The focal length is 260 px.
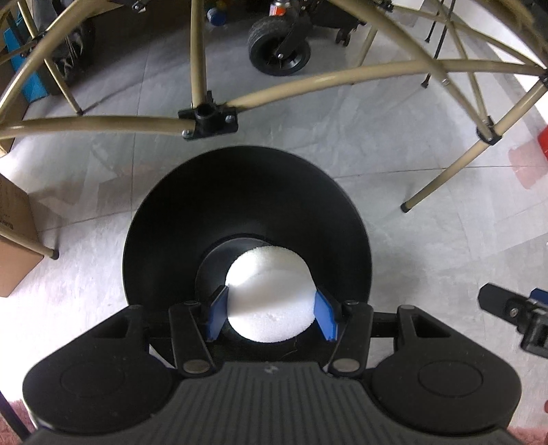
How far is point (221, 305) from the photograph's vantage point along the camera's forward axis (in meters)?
0.121

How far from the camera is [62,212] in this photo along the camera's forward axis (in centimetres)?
45.6

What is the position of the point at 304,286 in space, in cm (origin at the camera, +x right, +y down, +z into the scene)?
(1.7, 3.1, 13.6)

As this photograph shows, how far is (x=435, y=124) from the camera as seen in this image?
674 mm

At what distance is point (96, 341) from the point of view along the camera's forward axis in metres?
0.060

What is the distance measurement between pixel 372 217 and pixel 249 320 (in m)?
0.471

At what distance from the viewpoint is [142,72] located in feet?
1.988

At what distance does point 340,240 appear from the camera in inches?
10.22

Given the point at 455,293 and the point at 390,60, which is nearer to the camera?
the point at 455,293

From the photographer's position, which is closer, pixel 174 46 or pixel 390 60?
pixel 174 46

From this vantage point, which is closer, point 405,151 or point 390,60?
point 405,151

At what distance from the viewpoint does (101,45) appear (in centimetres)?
65.1

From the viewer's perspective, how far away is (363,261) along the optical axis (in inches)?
8.65

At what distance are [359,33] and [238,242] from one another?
3.321 feet

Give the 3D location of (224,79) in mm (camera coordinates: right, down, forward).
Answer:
(-135, -416, 617)

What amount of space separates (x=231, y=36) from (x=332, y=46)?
1.176 feet

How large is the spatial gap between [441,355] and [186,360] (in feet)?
0.239

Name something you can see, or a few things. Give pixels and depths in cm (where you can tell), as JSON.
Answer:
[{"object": "white foam ball", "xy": [271, 294], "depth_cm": 13.4}, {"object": "black bin", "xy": [247, 219]}]
